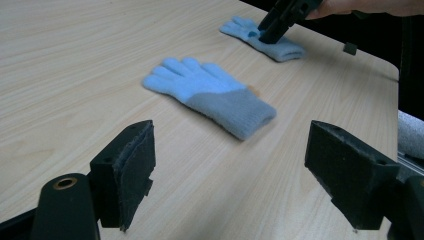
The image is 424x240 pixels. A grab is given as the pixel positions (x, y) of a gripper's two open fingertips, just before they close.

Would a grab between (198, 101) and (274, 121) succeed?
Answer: No

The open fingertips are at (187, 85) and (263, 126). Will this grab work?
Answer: No

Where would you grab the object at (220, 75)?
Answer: [[192, 118], [234, 76]]

